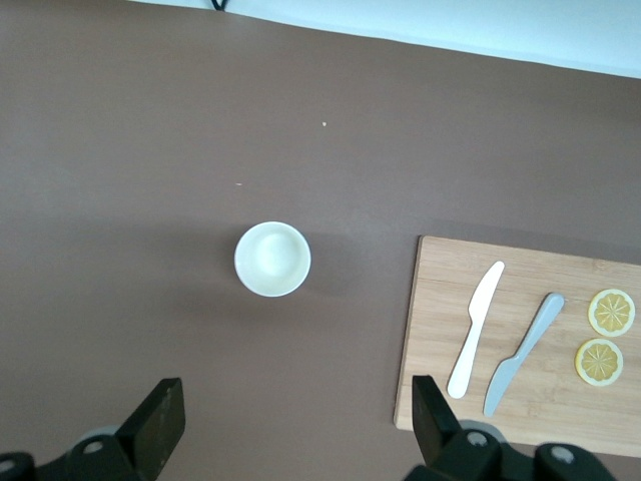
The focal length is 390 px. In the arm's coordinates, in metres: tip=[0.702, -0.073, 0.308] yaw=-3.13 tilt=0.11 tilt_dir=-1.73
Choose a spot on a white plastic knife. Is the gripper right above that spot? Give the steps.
White plastic knife: pixel (482, 298)
Going straight down, the gripper lands at: (307, 290)
Offset right in the picture: about 0.211 m
Offset up in the picture: about -0.012 m
Picture right, in the arm's axes = (cos(yaw), sin(yaw)) = (cos(-3.13), sin(-3.13)) = (-1.000, -0.012)
Picture up, in the arm's axes = (-sin(yaw), cos(yaw)) = (0.012, -1.000)
Move = offset right * picture right + offset up * picture up = 0.211 * (-1.000, -0.012) + (-0.012) * (0.012, -1.000) = (-0.211, 0.009) m
New position = tip + move = (0.702, -0.073) + (-0.211, 0.009) = (0.491, -0.064) m
Length of the move = sqrt((-0.211)^2 + 0.009^2) = 0.211 m
Lined up (within 0.02 m)? 0.211 >= 0.02, so no
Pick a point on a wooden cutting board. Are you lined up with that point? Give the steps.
Wooden cutting board: pixel (548, 405)
Going straight down, the gripper lands at: (307, 290)
Offset right in the picture: about 0.294 m
Offset up in the picture: about -0.147 m
Picture right, in the arm's axes = (cos(yaw), sin(yaw)) = (cos(-3.13), sin(-3.13)) = (-1.000, -0.012)
Picture up, in the arm's axes = (-sin(yaw), cos(yaw)) = (0.012, -1.000)
Move = offset right * picture right + offset up * picture up = 0.294 * (-1.000, -0.012) + (-0.147) * (0.012, -1.000) = (-0.296, 0.143) m
New position = tip + move = (0.702, -0.073) + (-0.296, 0.143) = (0.406, 0.070) m
Length of the move = sqrt((-0.296)^2 + 0.143^2) = 0.329 m
Lined up (within 0.02 m)? 0.329 >= 0.02, so no
